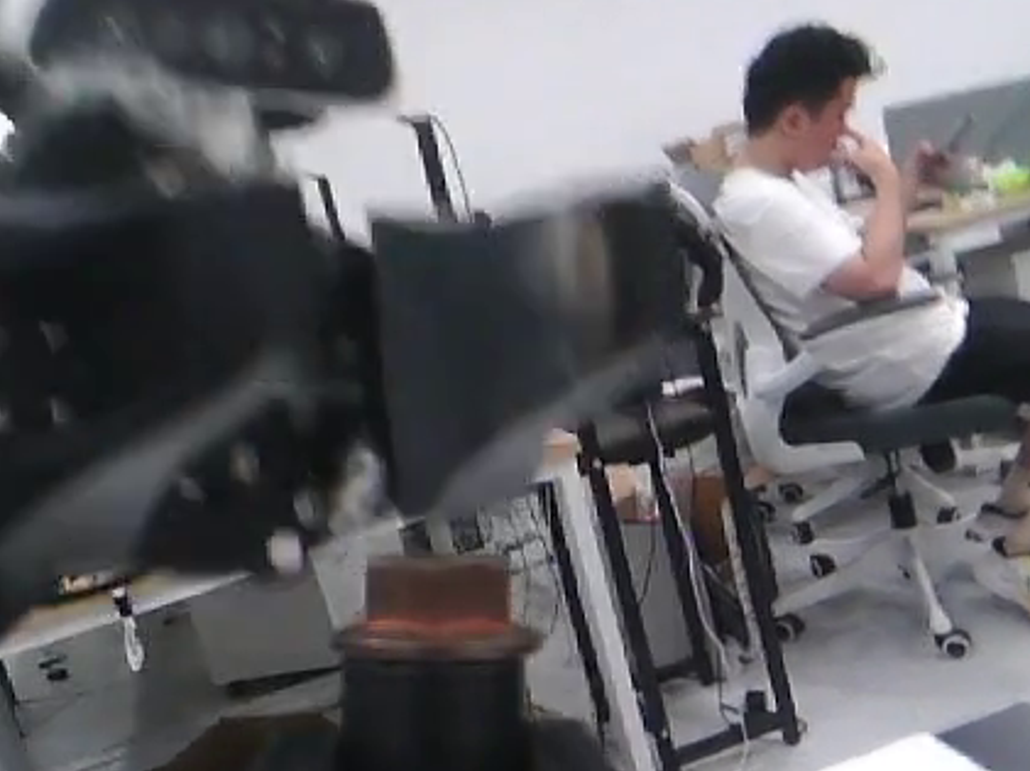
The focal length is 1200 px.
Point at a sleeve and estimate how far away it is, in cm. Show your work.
Pixel: (781, 231)
Edge pixels: (737, 199), (833, 271)
Span in pixels = sqrt((833 - 737)^2 + (271 - 199)^2) = 120 px
Real span ≈ 23.0 cm
Depth = focal length * real span / span in pixels = 1200 * 23.0 / 120 = 230.0 cm
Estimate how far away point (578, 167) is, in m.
3.850
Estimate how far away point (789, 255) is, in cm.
223.3
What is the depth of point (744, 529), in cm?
225.0
